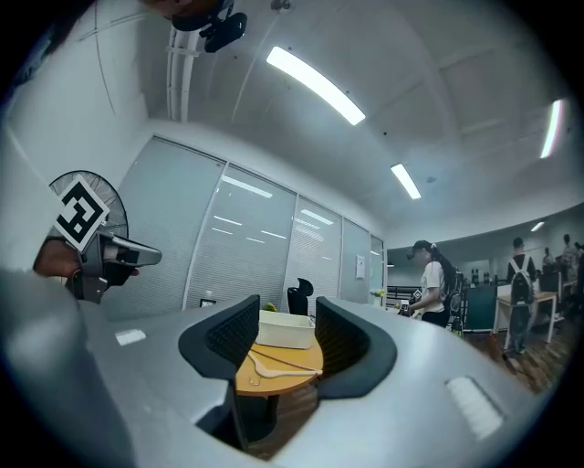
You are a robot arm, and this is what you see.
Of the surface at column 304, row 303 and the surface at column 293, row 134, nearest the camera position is the surface at column 304, row 303.
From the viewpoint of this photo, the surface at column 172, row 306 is 1.01 metres away.
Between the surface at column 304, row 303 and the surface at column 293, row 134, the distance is 2.61 metres.
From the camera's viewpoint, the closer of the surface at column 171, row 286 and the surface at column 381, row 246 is the surface at column 171, row 286.
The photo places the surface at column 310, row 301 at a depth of 1.82 metres.
